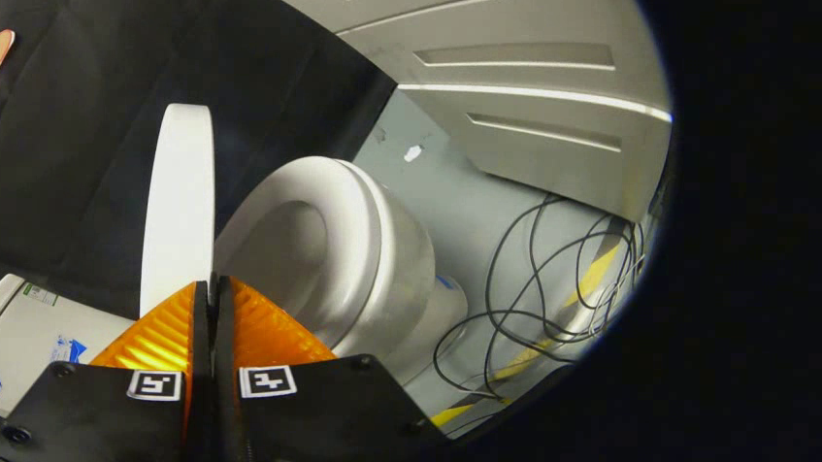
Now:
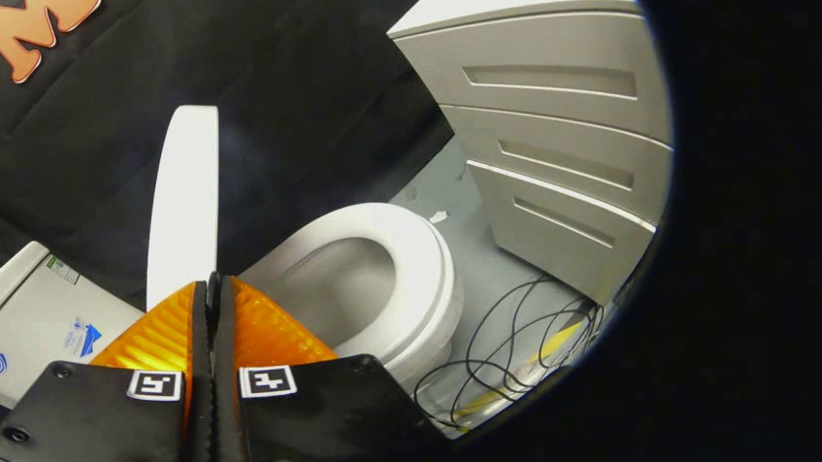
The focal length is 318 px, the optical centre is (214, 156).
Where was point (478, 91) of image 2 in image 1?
[359, 4]
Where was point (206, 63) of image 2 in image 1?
[127, 64]
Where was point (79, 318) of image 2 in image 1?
[61, 335]
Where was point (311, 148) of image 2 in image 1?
[260, 119]
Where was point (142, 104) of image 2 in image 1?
[80, 121]
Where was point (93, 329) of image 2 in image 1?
[77, 343]
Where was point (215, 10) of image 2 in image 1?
[120, 11]
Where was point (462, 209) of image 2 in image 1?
[435, 138]
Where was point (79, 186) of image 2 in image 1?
[53, 213]
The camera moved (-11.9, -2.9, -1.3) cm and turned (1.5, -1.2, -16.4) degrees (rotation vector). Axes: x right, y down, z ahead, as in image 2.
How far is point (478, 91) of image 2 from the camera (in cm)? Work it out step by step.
Same point in image 1: (359, 4)
Lens distortion: too large to triangulate
Depth ≈ 27.2 cm
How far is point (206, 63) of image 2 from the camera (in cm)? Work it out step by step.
Same point in image 1: (127, 64)
Lens distortion: too large to triangulate
Depth ≈ 90.2 cm
